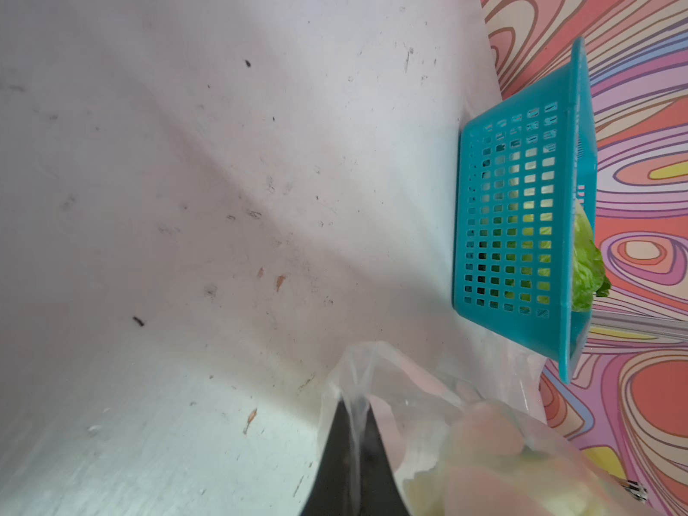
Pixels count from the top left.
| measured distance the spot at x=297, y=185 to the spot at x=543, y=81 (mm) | 236 |
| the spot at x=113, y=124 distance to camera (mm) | 98 |
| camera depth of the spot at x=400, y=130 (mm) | 226 |
